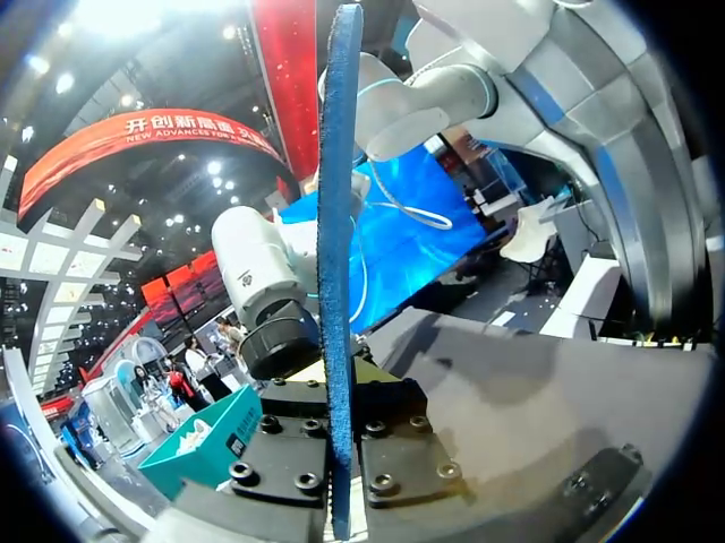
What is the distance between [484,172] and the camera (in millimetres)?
3962

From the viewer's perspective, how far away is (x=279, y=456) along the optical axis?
5.2 centimetres

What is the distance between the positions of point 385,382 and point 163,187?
5.803 meters

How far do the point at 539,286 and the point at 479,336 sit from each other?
1749 mm

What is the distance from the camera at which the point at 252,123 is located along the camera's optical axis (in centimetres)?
424.9

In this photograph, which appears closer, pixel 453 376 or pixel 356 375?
pixel 356 375

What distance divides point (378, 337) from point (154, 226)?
20.702ft

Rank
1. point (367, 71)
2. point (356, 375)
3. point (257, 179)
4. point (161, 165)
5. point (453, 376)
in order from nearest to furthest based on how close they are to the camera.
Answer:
point (356, 375), point (367, 71), point (453, 376), point (161, 165), point (257, 179)

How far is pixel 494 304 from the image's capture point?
6.399ft

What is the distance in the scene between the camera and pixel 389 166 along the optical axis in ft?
8.062

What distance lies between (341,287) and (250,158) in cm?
595.8

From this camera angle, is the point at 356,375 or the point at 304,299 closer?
the point at 356,375

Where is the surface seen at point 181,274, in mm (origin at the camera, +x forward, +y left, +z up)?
(5769, 5089, -111)

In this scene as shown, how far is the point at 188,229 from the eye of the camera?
17.589 ft

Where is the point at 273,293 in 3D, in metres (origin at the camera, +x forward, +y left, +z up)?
(0.259, 0.090, -0.026)

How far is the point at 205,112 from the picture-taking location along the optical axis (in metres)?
3.180

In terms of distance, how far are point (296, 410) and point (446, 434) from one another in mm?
290

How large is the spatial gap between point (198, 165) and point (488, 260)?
5738mm

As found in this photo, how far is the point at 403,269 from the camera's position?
254.2 centimetres

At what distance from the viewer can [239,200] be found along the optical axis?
5.881 m

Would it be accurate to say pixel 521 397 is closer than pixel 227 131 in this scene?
Yes

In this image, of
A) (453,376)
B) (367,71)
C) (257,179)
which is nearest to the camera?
(367,71)

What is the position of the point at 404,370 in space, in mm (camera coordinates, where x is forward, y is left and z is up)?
(508, -116, -229)
